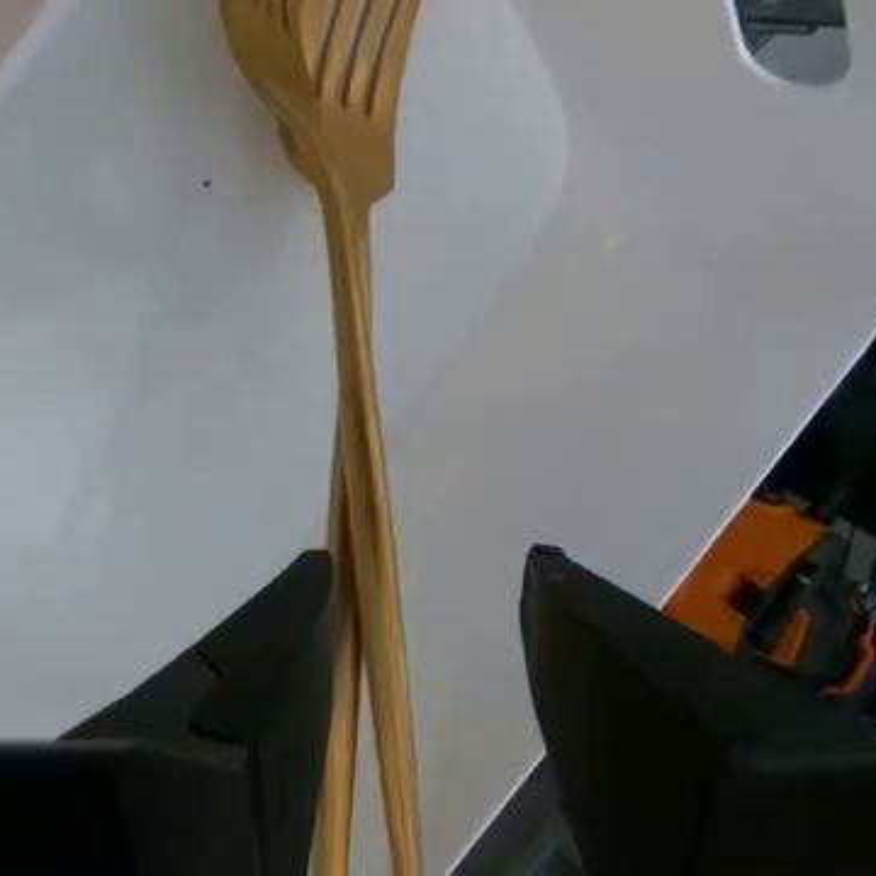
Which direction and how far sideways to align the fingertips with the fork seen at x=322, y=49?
Left 17 mm
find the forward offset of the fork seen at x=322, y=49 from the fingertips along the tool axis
38 mm
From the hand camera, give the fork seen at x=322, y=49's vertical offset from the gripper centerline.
Up 70 mm
